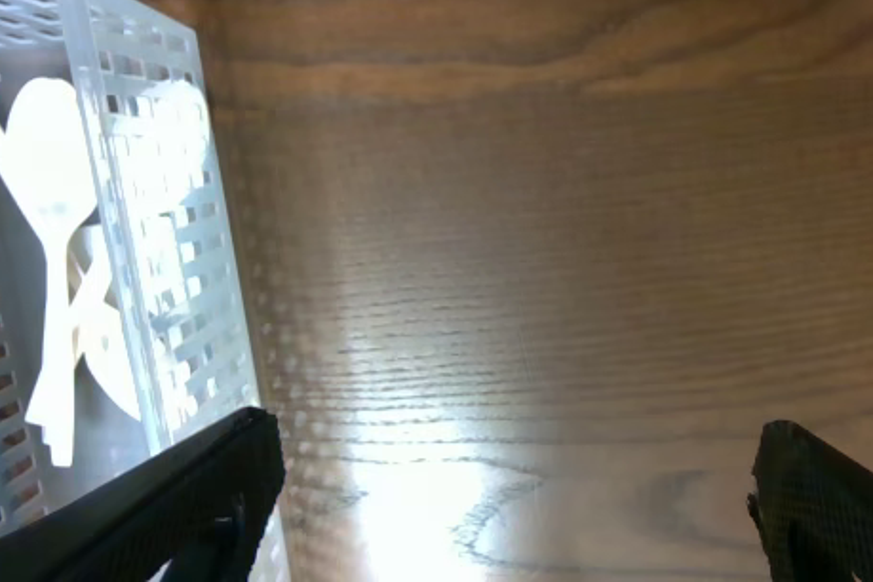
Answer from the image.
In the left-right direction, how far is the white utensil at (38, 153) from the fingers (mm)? 196 millimeters to the left
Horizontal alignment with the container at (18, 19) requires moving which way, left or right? Left
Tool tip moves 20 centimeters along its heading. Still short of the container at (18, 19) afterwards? Nope
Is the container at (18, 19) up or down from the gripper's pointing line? Up
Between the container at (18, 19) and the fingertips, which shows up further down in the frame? The fingertips
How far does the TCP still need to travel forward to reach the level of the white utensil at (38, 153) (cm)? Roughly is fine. 17 centimeters
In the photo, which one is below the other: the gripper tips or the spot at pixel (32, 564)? The spot at pixel (32, 564)
